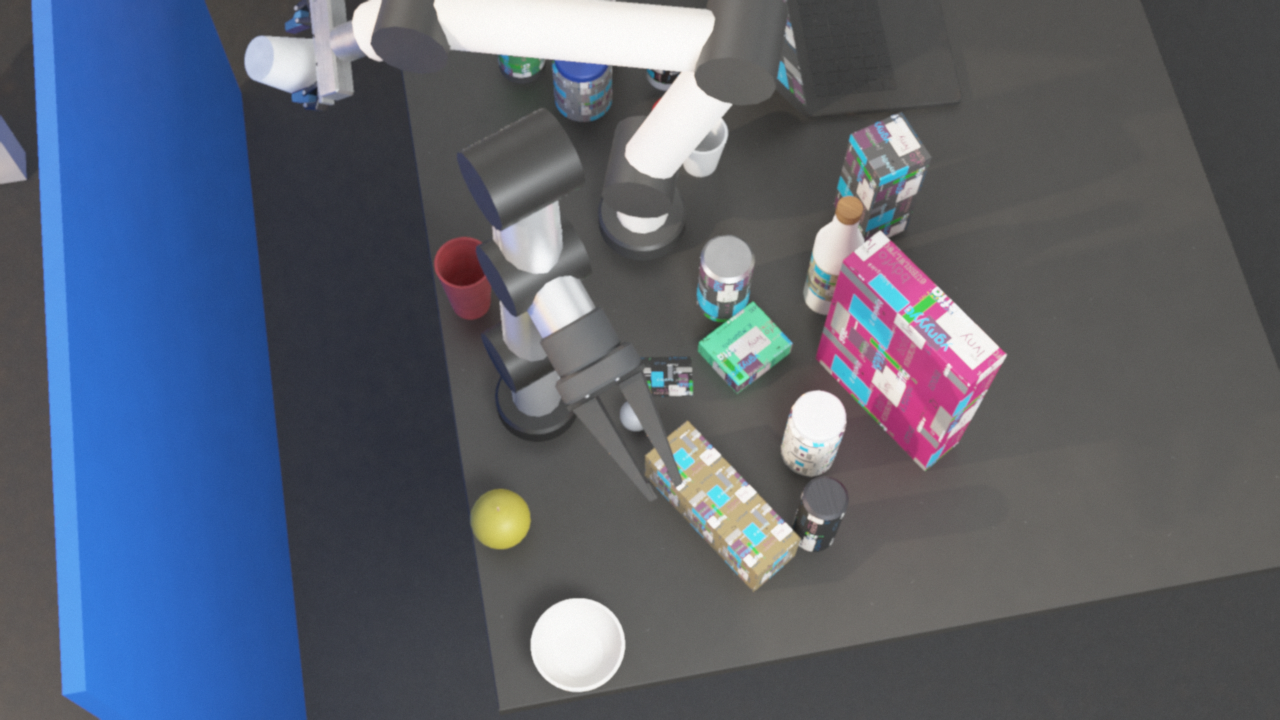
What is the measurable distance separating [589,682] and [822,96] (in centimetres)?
85.8

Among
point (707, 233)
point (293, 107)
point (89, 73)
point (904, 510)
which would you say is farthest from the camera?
point (293, 107)

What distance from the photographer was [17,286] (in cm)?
287.3

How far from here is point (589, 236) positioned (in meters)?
2.098

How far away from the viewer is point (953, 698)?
2.595 m

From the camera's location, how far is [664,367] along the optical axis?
6.641 feet

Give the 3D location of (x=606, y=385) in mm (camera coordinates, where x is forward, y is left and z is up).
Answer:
(1567, 33, -25)

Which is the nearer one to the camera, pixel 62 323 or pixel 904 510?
pixel 62 323

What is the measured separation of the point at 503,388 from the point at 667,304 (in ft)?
0.808

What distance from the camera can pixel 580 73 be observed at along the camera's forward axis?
2.071 m

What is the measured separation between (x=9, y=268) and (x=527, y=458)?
1.384 meters

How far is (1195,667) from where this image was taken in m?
2.620

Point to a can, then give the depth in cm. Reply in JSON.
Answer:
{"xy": [724, 277], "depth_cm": 194.0}

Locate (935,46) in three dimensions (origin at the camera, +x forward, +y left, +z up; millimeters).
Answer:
(2208, -409, 433)

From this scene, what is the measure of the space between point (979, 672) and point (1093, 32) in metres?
1.044

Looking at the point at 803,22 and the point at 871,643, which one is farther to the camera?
the point at 803,22

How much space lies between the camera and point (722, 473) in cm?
189.2

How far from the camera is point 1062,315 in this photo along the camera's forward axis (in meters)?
2.060
